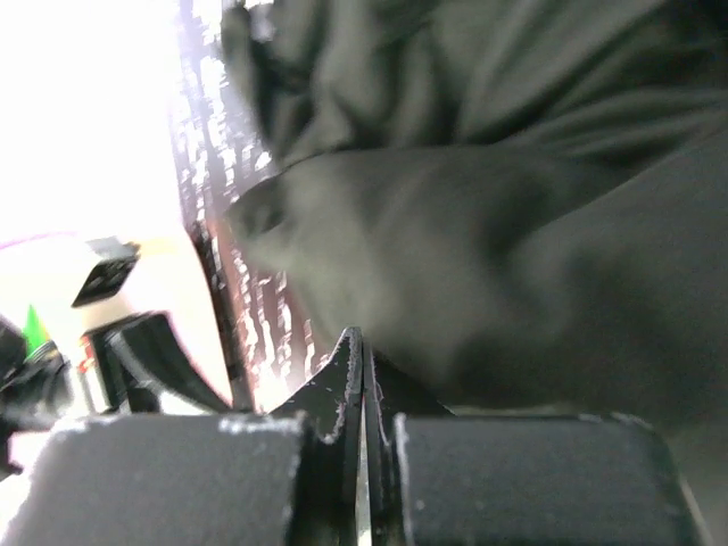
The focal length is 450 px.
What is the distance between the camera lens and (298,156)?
0.661 feet

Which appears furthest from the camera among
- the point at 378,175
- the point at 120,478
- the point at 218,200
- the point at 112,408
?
the point at 218,200

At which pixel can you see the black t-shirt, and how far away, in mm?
(512, 262), 130 mm

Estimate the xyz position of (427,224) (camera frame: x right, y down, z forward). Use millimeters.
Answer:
(19, -17, 146)

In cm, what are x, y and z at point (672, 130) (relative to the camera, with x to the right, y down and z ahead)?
(8.3, -4.0, 12.0)

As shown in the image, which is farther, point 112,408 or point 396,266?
point 112,408

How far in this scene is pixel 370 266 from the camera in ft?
0.508

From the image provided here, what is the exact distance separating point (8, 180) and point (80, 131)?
10.5 centimetres

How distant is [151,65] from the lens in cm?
56.9

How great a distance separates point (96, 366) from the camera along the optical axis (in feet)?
0.900

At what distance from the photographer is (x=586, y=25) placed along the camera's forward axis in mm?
119

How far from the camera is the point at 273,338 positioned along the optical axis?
1.490 ft

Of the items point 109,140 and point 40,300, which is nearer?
point 40,300

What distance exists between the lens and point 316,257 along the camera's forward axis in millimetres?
180

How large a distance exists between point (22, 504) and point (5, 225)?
0.705m

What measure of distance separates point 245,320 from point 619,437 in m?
0.519

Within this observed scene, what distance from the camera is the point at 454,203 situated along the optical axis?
0.468 ft

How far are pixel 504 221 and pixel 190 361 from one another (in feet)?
0.850
